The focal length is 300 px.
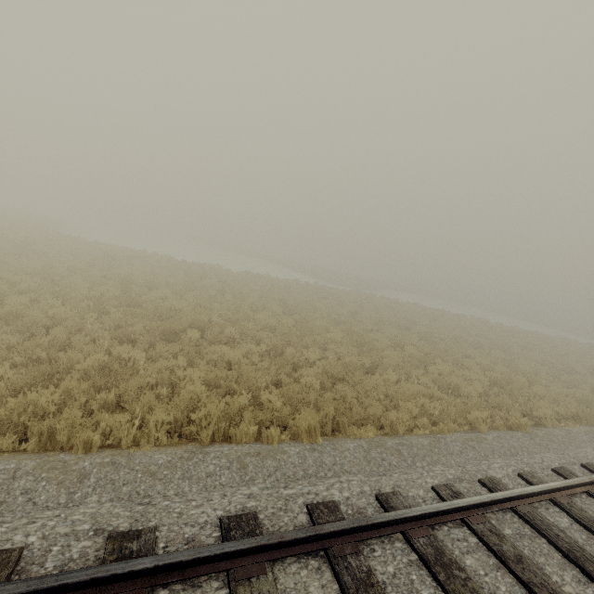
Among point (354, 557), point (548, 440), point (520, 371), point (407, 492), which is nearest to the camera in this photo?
point (354, 557)

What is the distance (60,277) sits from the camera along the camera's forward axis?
515 inches

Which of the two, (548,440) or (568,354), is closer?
(548,440)

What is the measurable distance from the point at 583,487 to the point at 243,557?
20.6 feet

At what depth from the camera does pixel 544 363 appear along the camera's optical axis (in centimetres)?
1748

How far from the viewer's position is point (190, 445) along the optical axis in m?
4.98

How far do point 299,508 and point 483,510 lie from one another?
108 inches

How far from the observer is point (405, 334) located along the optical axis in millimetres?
17219

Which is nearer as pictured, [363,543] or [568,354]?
[363,543]

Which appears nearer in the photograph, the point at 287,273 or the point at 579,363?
the point at 579,363

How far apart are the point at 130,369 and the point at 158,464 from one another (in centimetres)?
338

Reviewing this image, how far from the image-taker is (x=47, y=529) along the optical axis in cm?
288

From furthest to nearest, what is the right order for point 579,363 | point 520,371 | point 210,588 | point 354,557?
1. point 579,363
2. point 520,371
3. point 354,557
4. point 210,588

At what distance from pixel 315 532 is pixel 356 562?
1.74ft

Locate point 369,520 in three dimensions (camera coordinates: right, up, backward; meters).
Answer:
(0.86, -2.64, -3.51)

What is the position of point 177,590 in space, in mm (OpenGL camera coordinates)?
(-1051, -2589, -2617)

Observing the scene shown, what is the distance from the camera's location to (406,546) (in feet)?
11.6

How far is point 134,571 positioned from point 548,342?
1344 inches

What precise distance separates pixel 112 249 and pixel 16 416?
21336mm

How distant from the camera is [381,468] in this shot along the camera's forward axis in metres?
5.05

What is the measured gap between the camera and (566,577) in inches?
142
